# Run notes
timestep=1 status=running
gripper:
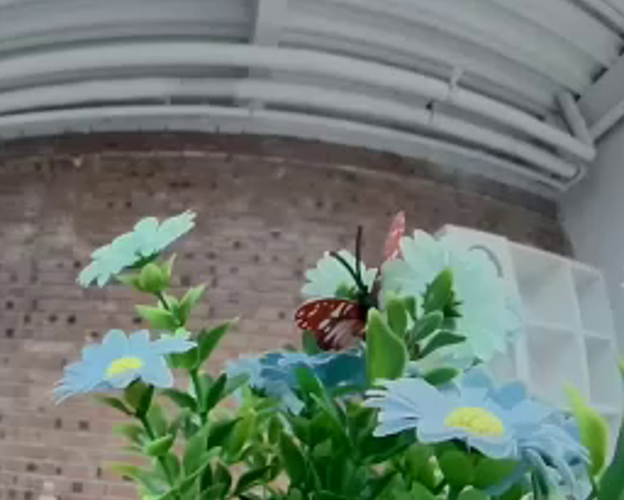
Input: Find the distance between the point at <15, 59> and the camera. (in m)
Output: 1.19
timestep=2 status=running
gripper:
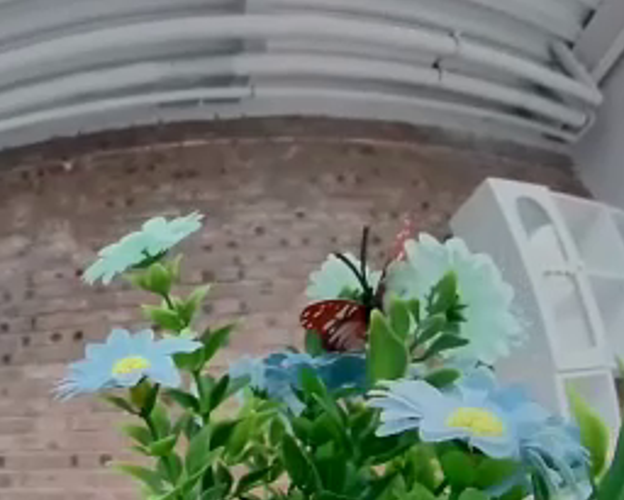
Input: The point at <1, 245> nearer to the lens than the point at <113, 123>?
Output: yes
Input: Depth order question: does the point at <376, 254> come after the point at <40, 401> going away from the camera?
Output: yes
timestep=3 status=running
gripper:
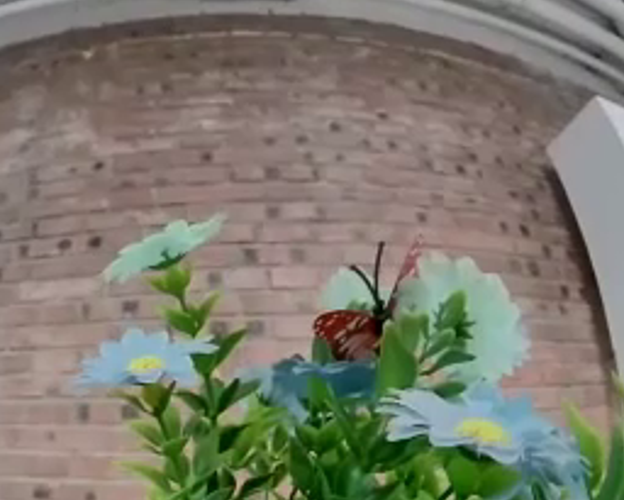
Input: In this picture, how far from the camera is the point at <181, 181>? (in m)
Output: 0.93
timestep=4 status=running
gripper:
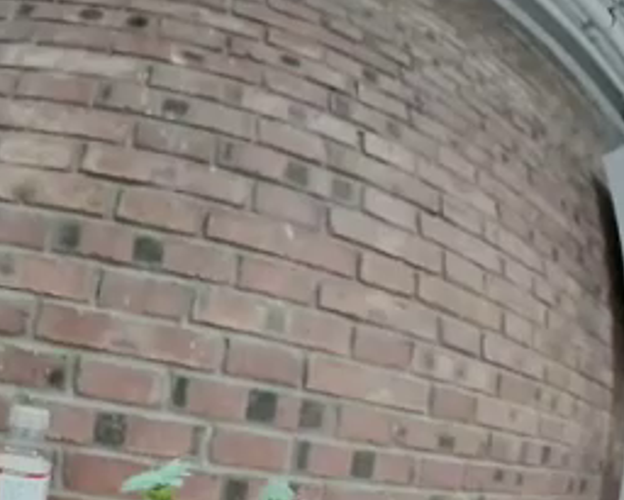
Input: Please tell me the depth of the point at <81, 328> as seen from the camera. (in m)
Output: 0.37
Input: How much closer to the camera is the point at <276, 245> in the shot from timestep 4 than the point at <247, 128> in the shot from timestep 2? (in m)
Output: 1.11
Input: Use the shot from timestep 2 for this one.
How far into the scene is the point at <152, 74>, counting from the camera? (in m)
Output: 1.34
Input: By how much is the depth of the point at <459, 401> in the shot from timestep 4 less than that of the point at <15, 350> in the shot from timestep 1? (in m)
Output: 0.39
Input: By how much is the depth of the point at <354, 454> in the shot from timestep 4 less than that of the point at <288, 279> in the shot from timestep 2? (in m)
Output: 0.80
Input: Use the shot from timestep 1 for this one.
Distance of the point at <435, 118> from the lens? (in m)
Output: 1.85
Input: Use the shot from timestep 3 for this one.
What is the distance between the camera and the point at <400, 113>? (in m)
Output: 1.26
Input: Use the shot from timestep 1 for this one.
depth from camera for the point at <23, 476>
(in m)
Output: 0.84
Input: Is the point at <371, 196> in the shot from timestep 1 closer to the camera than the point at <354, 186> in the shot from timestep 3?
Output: no
